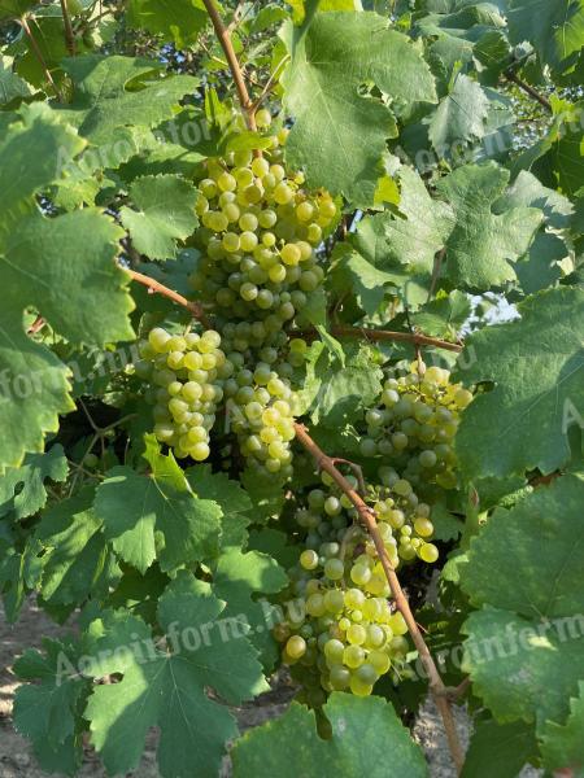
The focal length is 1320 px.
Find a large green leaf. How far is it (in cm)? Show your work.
Position in the image: (338, 97)
Edge pixels: (332, 191), (361, 14)
Size in the image = sqrt((361 - 332)^2 + (191 - 14)^2) = 179 px
True size: about 13.6 cm
Depth = focal length * true size / size in the image = 1320 * 13.6 / 179 = 100.3 cm
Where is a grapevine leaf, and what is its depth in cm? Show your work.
Position in the image: (334, 754)
Edge pixels: (232, 751), (412, 741)
Size in the image = sqrt((412 - 232)^2 + (751 - 741)^2) = 180 px
True size: about 11.2 cm
Depth = focal length * true size / size in the image = 1320 * 11.2 / 180 = 82.1 cm
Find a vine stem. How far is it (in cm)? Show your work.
Position in the image: (396, 591)
Edge pixels: (297, 423), (461, 768)
Size in the image = sqrt((461 - 297)^2 + (768 - 423)^2) = 382 px
True size: about 27.6 cm
Depth = focal length * true size / size in the image = 1320 * 27.6 / 382 = 95.4 cm
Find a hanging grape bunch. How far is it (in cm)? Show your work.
Position in the image: (352, 586)
Edge pixels: (316, 700), (383, 467)
Size in the image = sqrt((383 - 316)^2 + (700 - 467)^2) = 242 px
True size: about 18.8 cm
Depth = focal length * true size / size in the image = 1320 * 18.8 / 242 = 102.5 cm
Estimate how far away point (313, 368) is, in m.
1.121
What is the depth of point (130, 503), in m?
1.030
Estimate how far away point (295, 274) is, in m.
1.064
